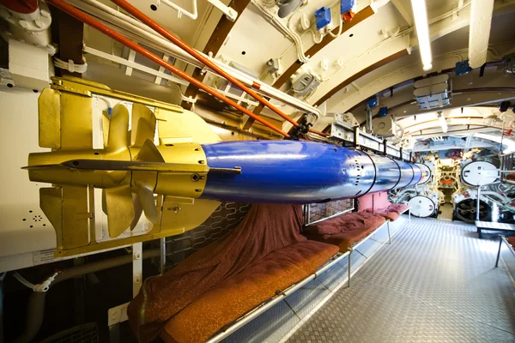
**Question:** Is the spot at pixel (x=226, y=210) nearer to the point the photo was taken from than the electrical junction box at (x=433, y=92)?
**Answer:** yes

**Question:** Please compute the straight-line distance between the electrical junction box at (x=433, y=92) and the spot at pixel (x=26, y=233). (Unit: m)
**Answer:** They're about 3.263 m apart.

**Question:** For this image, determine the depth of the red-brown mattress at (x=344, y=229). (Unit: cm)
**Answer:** Approximately 201.5 cm.

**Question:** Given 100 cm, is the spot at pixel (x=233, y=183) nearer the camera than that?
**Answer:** yes

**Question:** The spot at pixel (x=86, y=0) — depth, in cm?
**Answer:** Close to 79.6 cm.

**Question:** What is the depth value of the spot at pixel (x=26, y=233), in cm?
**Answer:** Around 85.1 cm.

